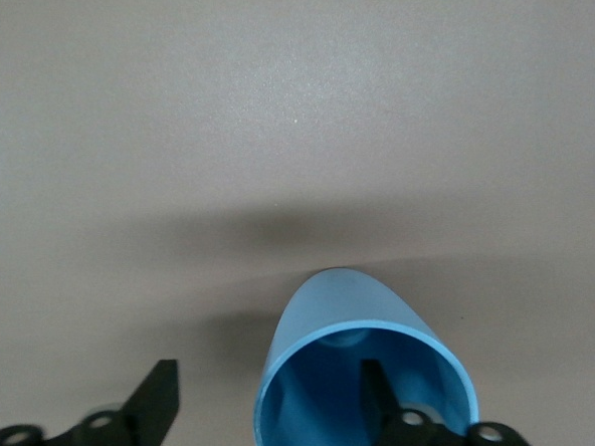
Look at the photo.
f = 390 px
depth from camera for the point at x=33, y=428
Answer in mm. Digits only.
105

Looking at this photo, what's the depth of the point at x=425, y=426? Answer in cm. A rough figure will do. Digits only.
11

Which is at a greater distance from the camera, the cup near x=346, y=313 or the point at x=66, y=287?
point at x=66, y=287

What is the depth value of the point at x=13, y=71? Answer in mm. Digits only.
209

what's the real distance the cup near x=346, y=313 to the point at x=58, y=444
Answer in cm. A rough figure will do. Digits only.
10

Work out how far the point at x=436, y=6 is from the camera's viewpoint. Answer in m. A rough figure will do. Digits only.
0.20

